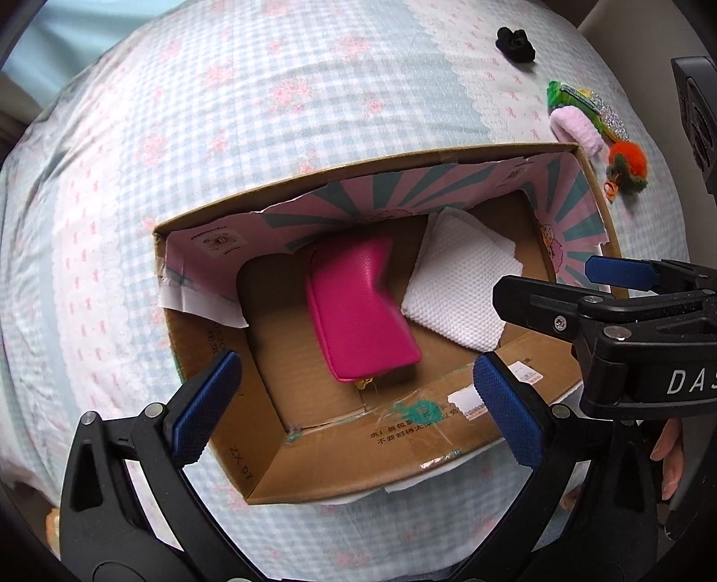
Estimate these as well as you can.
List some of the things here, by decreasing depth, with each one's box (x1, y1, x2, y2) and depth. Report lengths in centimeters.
1. white cloth: [402, 208, 523, 352], 22.0 cm
2. cardboard box: [155, 144, 619, 504], 20.3 cm
3. pink pouch: [306, 237, 422, 382], 18.2 cm

